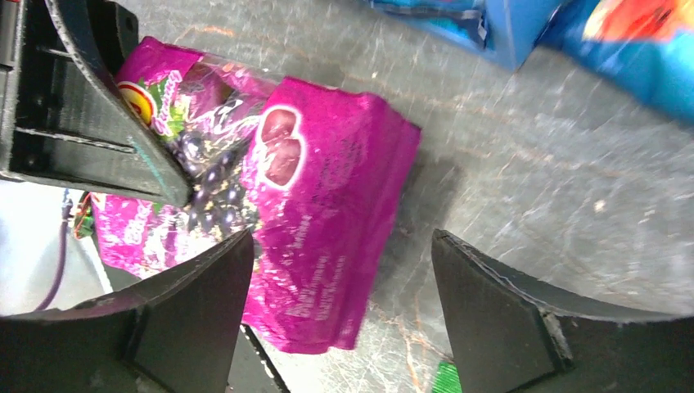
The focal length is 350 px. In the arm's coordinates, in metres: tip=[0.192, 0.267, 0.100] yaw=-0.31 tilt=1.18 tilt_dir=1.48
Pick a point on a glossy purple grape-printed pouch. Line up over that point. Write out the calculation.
Glossy purple grape-printed pouch: at (331, 155)
Spot straight below the gripper: (382, 246)
Error right in the picture ≈ -0.006 m
Error up in the picture ≈ 0.037 m
Picture right, in the arm's axes = (cos(yaw), sin(yaw)) = (cos(-0.31), sin(-0.31)) = (0.952, -0.305)
Picture up, in the arm's axes = (-sin(yaw), cos(yaw)) = (0.305, 0.952)
Move = error right × picture right + error up × picture up = -0.006 × (0.952, -0.305) + 0.037 × (0.305, 0.952) = (0.006, 0.037) m
Goal = tip + move = (0.192, 0.267) + (0.006, 0.037) = (0.198, 0.304) m
Distance to move = √(0.006² + 0.037²) = 0.037 m
Already lined up (within 0.02 m)? 0.037 ≥ 0.02, so no
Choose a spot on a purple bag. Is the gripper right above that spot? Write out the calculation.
Purple bag: at (297, 164)
Spot straight below the gripper: (382, 246)
Error right in the picture ≈ -0.019 m
Error up in the picture ≈ 0.033 m
Picture right, in the arm's axes = (cos(yaw), sin(yaw)) = (cos(-0.31), sin(-0.31)) = (0.952, -0.305)
Picture up, in the arm's axes = (-sin(yaw), cos(yaw)) = (0.305, 0.952)
Move = error right × picture right + error up × picture up = -0.019 × (0.952, -0.305) + 0.033 × (0.305, 0.952) = (-0.008, 0.037) m
Goal = tip + move = (0.192, 0.267) + (-0.008, 0.037) = (0.184, 0.304) m
Distance to move = √((-0.008)² + 0.037²) = 0.038 m
Lined up (within 0.02 m)? 0.038 ≥ 0.02, so no
